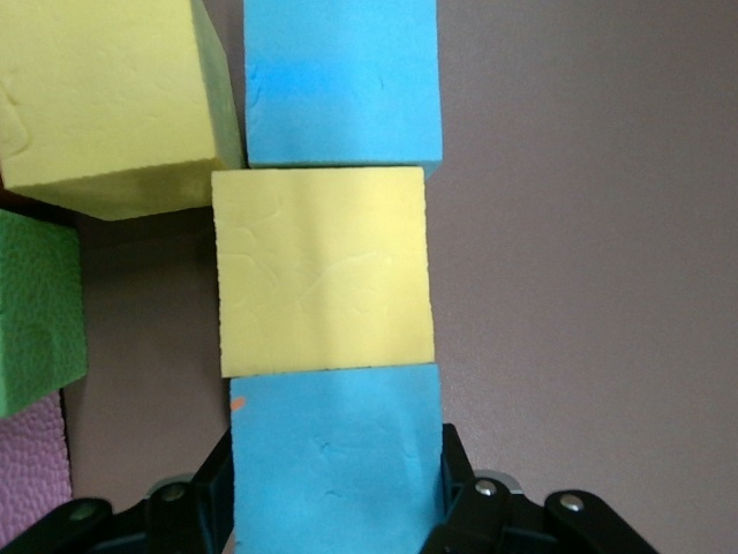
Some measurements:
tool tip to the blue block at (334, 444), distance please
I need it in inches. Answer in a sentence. The straight-line distance between the gripper tips and the blue block at (334, 444) is 1.5 in.
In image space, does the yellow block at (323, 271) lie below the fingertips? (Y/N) N.
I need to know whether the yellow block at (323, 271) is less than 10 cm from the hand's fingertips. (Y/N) Y
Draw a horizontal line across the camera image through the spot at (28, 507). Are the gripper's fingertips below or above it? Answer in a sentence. The gripper's fingertips appear above the spot at (28, 507) in the camera image.
